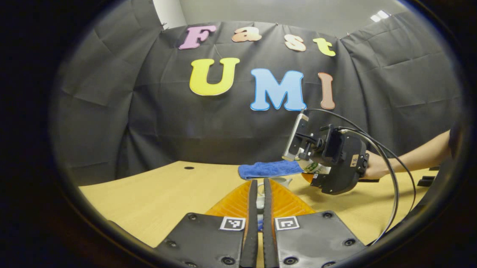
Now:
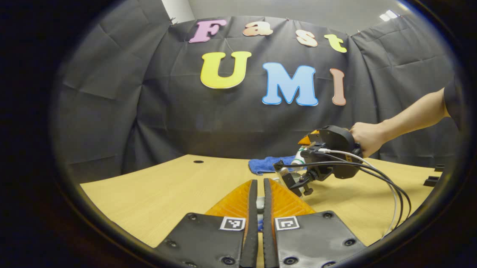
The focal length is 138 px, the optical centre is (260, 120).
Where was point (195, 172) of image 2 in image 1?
[186, 177]
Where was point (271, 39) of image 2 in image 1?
[259, 45]
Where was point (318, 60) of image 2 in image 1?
[306, 64]
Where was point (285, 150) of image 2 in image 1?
[273, 156]
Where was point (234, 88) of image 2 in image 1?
[222, 95]
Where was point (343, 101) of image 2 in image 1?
[331, 105]
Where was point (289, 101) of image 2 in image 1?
[277, 106]
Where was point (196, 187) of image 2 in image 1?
[186, 193]
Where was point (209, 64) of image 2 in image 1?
[198, 70]
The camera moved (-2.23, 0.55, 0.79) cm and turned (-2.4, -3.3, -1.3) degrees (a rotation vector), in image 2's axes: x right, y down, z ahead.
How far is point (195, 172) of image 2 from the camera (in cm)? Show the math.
In image 1: (186, 177)
Lens distortion: too large to triangulate
Depth ~ 50.0 cm
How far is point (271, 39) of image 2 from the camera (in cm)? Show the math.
In image 1: (259, 45)
Lens distortion: too large to triangulate
Depth ~ 88.7 cm
